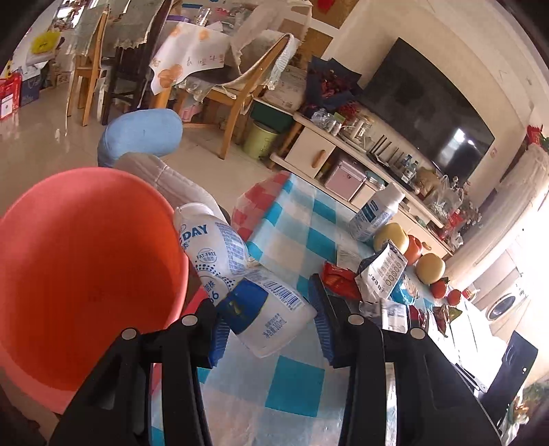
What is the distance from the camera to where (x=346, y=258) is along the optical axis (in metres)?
0.330

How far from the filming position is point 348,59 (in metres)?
1.134

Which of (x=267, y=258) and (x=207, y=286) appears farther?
(x=267, y=258)

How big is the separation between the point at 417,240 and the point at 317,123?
105.5 cm

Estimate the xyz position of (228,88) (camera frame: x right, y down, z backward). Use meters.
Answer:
(-0.280, -0.816, -1.029)

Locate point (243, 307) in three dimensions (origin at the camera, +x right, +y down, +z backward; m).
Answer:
(-0.013, 0.032, -0.079)

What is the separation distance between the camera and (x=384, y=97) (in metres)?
1.195

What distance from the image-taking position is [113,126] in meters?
0.296

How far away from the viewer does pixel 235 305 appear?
0.080 m

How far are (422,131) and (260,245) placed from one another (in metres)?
1.702

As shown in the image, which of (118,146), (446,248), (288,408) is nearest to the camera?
(288,408)

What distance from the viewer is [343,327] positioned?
7.6 cm

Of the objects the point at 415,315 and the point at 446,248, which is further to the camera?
the point at 446,248

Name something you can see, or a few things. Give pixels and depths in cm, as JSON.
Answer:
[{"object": "table", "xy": [295, 388], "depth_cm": 15.8}]

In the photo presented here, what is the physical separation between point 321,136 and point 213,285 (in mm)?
1367

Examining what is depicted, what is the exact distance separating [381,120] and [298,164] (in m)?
0.775

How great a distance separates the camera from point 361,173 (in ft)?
4.318

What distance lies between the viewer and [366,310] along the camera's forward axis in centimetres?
24.4
